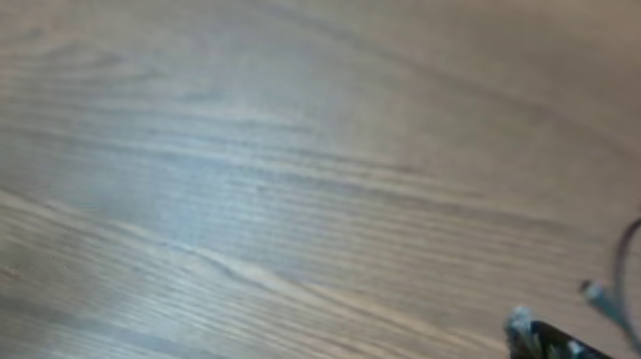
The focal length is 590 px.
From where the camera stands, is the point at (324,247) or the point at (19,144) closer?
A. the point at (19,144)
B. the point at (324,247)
A
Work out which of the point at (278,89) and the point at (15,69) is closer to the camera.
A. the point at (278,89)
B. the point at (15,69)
B
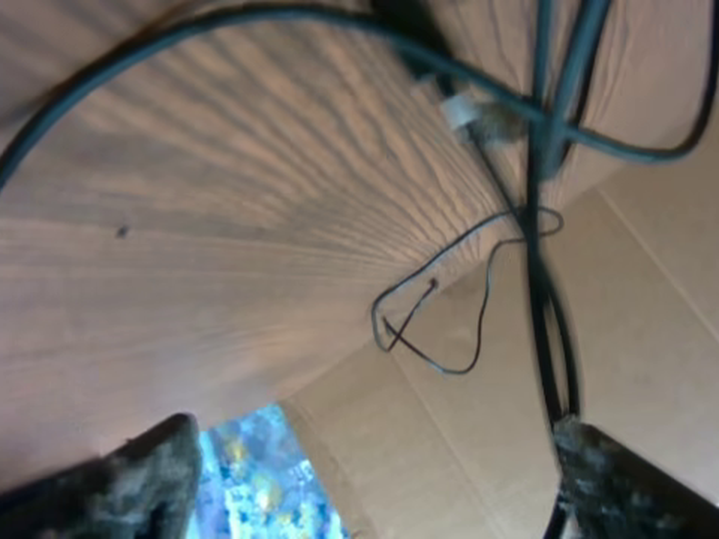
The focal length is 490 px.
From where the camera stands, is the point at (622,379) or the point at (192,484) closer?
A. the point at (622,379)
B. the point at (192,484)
B
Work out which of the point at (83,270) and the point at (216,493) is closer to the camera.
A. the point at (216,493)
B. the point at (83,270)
B
